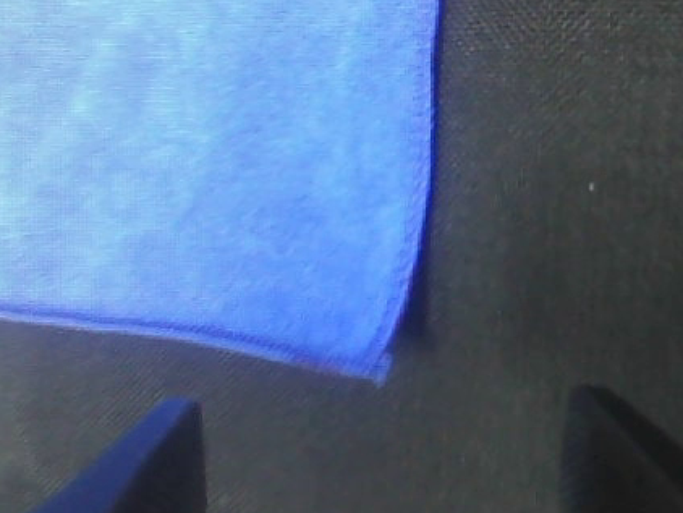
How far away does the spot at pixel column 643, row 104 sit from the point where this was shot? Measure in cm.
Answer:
16.9 cm
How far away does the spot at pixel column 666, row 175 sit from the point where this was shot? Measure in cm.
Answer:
17.0 cm
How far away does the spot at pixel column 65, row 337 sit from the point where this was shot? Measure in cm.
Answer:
24.0 cm
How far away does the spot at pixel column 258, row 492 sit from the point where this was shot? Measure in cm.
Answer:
21.9 cm
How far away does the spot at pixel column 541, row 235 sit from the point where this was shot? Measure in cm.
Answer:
18.2 cm
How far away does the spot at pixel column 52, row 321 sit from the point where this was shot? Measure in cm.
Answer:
24.2 cm
